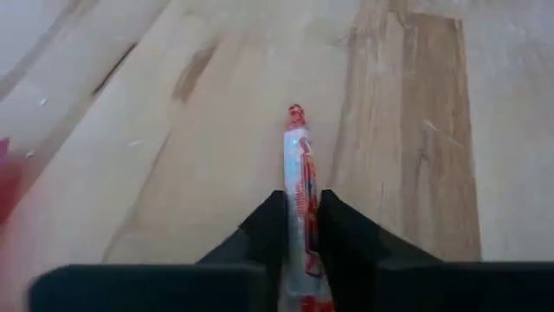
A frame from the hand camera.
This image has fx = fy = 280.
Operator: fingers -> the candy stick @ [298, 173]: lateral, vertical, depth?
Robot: Left: 3 mm, up: 17 mm, back: 8 mm
